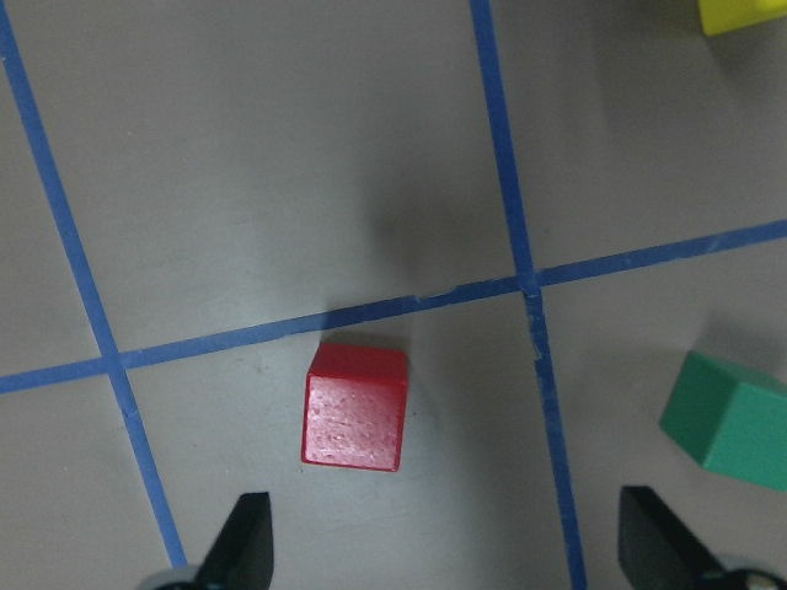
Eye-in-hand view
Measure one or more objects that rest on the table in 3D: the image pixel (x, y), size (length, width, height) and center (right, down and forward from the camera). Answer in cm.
red block: [355, 401]; [5.0, 4.8, 5.3]; [-1.9, 5.6, 30.0] cm

